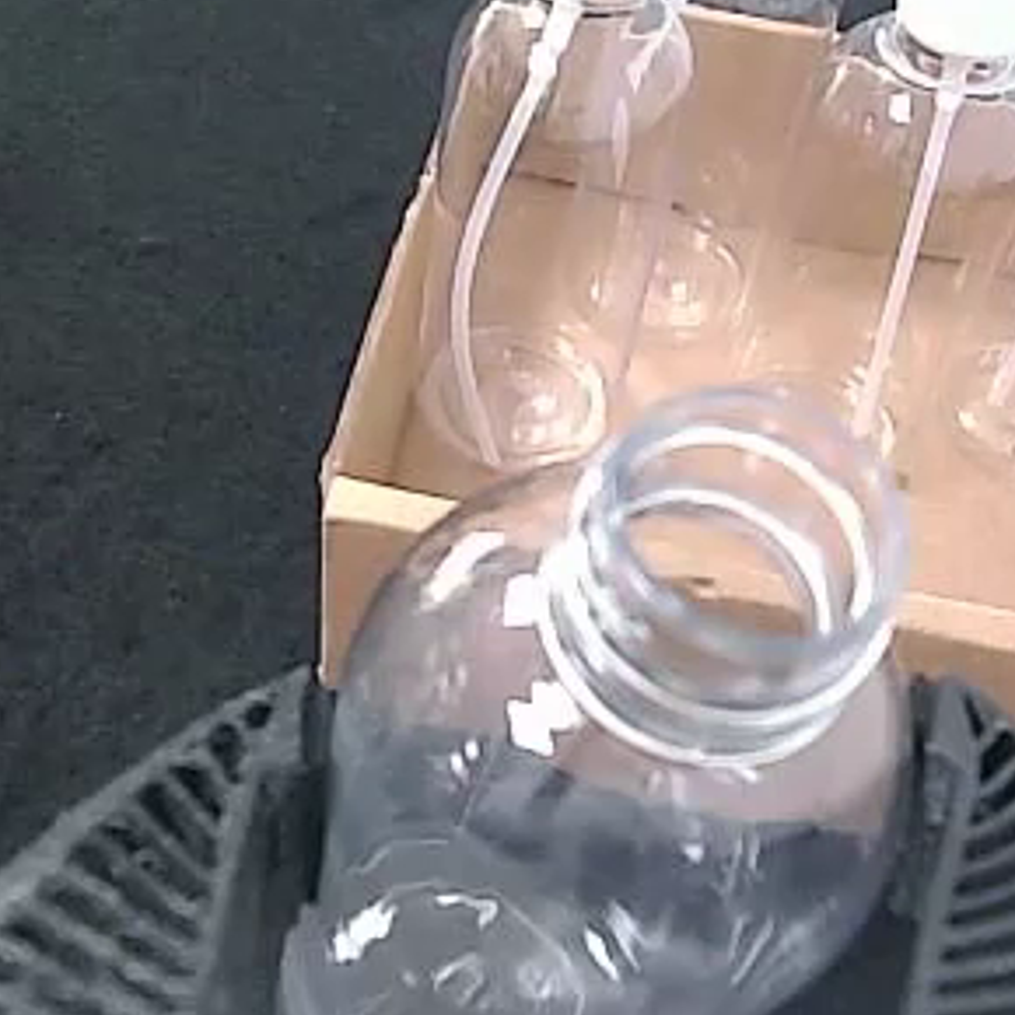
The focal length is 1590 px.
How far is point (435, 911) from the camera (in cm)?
12.3
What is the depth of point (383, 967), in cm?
12.7
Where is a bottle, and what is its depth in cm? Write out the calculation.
Pixel: (614, 785)
Edges: (333, 736), (891, 853)
Apparent size = sqrt((891 - 333)^2 + (853 - 736)^2) = 570 px
Physical size ≈ 4.3 cm
Depth = focal length * physical size / apparent size = 1590 * 4.3 / 570 = 12.0 cm
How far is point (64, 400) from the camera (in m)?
0.303
